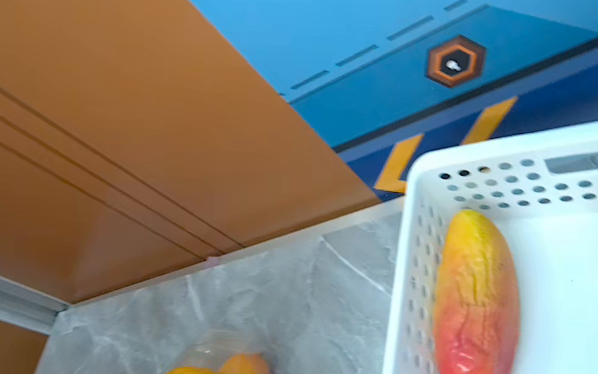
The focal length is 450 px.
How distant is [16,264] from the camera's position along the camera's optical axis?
68.2 cm

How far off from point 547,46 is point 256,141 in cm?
26.0

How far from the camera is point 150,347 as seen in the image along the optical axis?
57.7 centimetres

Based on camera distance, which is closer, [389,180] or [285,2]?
[285,2]

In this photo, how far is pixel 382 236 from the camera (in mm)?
433

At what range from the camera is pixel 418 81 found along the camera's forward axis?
34.9 centimetres

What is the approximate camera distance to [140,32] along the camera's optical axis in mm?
342

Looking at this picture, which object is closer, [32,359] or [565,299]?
[565,299]

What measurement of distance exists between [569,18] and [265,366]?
0.37 metres

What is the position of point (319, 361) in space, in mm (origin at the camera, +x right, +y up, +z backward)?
(21, -145, -413)

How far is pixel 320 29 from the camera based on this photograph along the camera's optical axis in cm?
32.4

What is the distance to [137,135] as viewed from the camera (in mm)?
438

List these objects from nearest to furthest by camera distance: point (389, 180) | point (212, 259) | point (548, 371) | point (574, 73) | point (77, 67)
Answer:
point (548, 371), point (574, 73), point (77, 67), point (389, 180), point (212, 259)

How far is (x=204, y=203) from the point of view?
521 mm

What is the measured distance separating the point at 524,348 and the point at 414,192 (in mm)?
125

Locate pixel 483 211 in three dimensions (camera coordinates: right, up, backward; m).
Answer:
(0.152, -0.018, -0.354)

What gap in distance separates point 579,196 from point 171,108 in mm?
336

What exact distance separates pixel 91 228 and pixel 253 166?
0.833 feet

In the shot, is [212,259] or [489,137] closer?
[489,137]

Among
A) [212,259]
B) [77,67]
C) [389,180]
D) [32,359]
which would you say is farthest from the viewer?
[32,359]

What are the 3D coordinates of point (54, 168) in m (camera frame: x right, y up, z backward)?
(-0.251, 0.021, -0.491)

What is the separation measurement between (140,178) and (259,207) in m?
0.13

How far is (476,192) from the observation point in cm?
33.8
